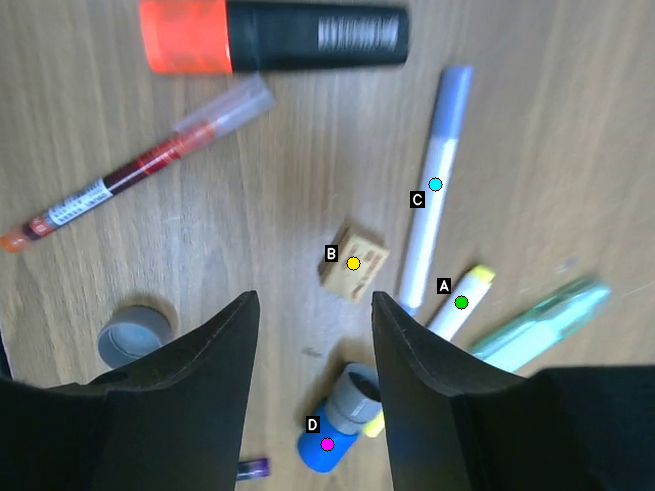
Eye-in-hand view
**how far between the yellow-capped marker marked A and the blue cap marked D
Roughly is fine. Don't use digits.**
eleven centimetres

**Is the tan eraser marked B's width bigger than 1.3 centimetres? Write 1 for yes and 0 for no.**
1

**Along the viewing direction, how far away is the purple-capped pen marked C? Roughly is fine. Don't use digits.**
nineteen centimetres

